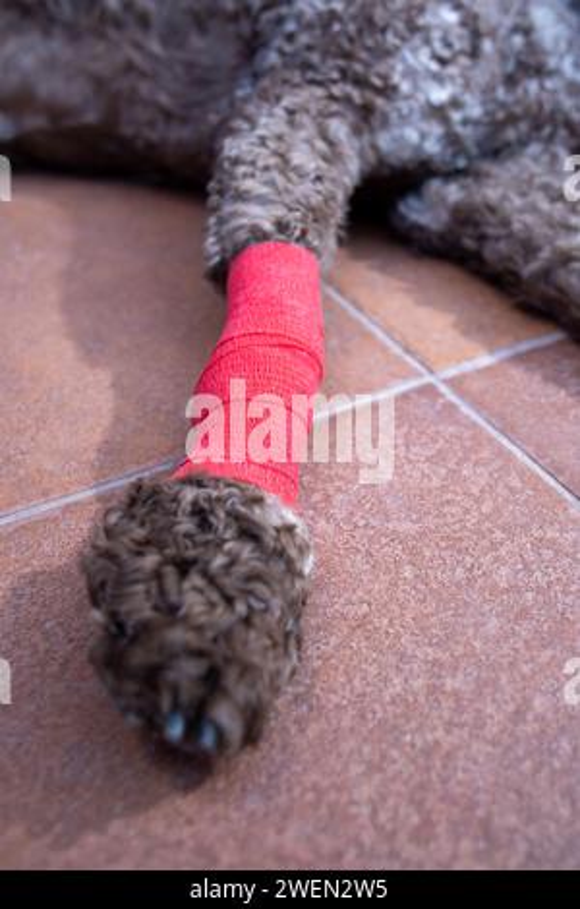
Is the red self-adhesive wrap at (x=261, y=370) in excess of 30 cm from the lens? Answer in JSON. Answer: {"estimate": true}
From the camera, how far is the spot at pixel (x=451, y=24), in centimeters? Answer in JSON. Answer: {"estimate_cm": 62.7}
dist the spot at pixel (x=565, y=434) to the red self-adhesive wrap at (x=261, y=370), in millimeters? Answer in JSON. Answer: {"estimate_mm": 136}
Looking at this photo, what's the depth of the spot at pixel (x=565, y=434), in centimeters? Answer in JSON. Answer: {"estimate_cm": 55.1}
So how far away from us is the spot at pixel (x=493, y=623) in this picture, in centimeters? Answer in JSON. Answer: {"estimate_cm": 47.0}
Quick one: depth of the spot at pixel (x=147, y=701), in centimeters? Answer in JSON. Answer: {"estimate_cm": 40.4}
